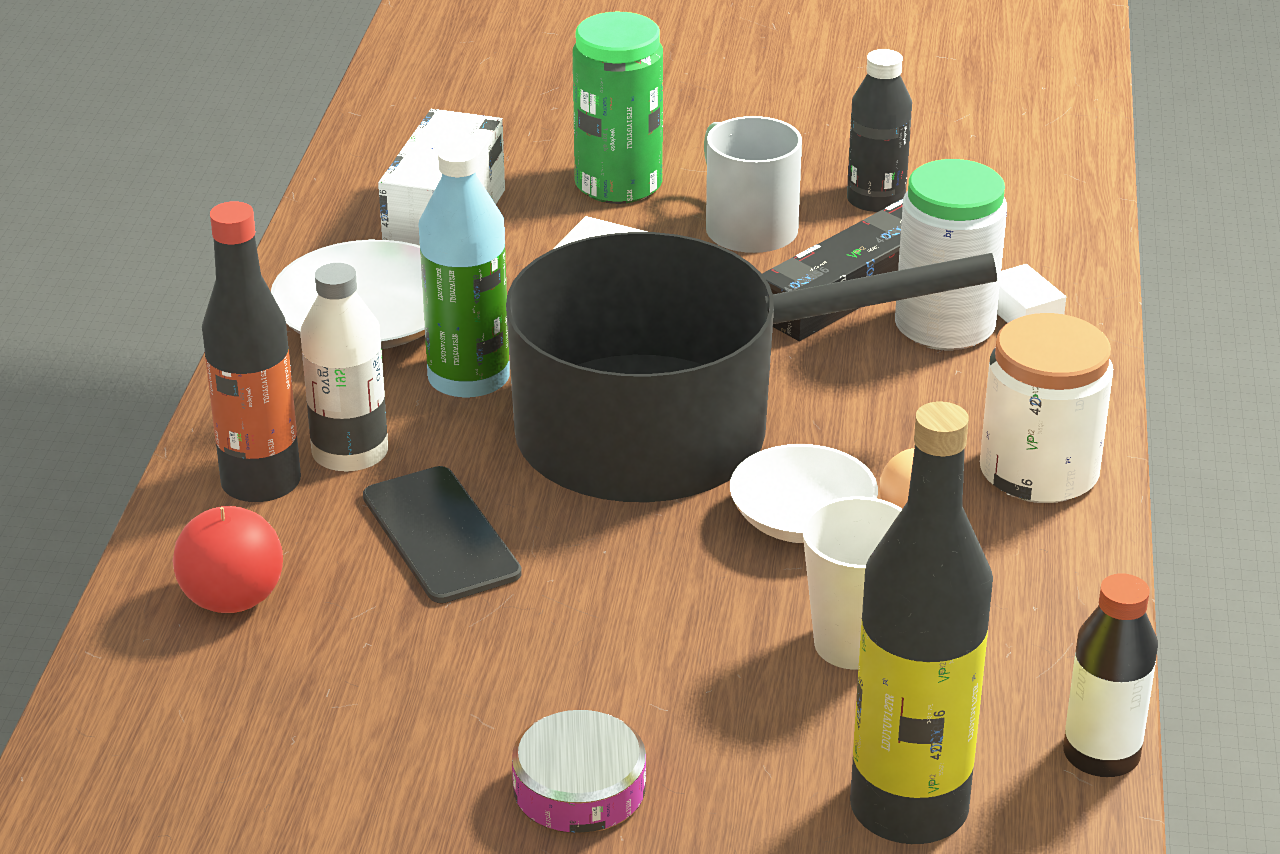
nearer to lens (the mug at pixel [752, 183] / the bottle at pixel [922, 649]) = The bottle
